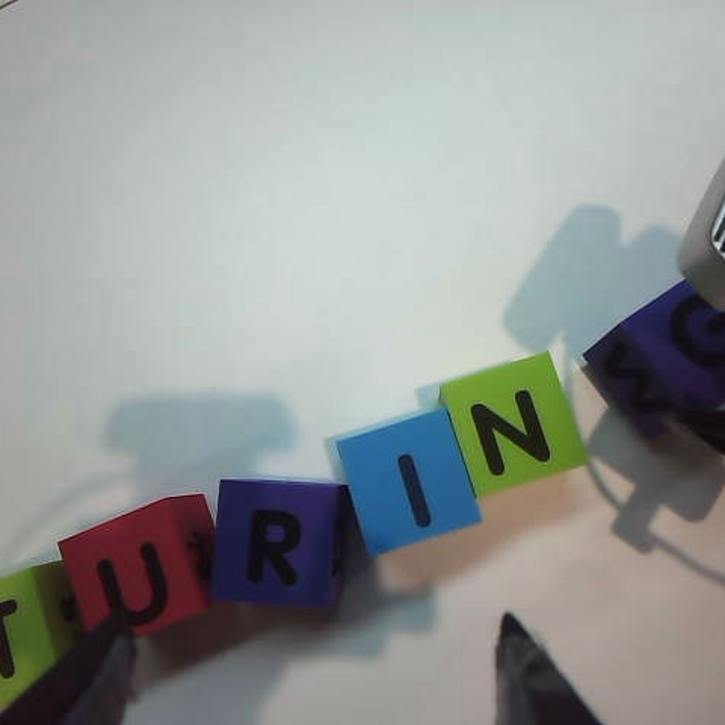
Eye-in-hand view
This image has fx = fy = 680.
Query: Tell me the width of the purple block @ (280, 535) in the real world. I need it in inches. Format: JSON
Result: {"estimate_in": 2.1}
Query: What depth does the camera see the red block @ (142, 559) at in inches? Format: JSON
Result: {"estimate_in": 10.5}
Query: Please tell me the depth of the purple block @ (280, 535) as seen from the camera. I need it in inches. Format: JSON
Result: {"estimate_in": 11.4}
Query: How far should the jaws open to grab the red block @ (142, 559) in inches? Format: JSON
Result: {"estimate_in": 2.3}
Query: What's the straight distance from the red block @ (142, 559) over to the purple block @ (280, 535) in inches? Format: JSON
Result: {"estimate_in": 2.2}
